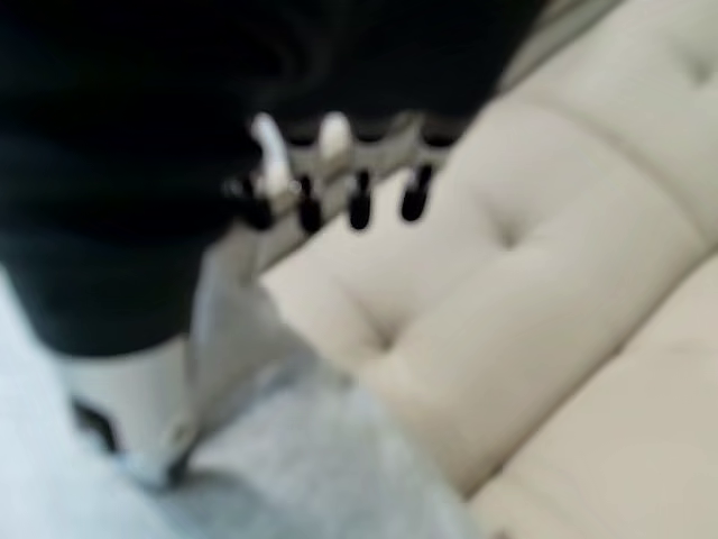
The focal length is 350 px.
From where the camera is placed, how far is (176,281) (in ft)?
0.218

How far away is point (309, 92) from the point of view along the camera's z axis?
0.066 metres

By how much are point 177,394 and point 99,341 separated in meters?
0.027

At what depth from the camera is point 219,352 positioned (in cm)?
12.3

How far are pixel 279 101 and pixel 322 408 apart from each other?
4.16 inches

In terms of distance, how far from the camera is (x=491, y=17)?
0.202 ft

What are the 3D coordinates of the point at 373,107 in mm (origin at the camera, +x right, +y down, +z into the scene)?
(6, -37, 73)

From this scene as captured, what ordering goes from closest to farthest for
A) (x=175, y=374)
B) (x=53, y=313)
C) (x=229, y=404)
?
(x=53, y=313), (x=175, y=374), (x=229, y=404)

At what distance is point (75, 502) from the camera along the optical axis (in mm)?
102

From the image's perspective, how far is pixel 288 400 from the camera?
0.428 feet

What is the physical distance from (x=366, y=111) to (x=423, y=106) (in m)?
0.012

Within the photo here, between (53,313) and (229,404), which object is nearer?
(53,313)

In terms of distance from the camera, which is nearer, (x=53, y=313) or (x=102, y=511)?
(x=53, y=313)

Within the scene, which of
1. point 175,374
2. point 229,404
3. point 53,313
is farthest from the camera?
point 229,404

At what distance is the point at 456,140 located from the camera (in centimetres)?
10.3

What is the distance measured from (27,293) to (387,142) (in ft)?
0.347

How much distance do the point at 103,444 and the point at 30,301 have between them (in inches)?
1.95

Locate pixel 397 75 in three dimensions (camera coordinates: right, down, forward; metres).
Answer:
(0.011, -0.040, 0.067)

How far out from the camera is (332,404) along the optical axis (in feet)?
0.449

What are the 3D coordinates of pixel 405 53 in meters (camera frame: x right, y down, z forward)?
(0.011, -0.042, 0.064)

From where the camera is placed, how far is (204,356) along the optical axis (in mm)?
119
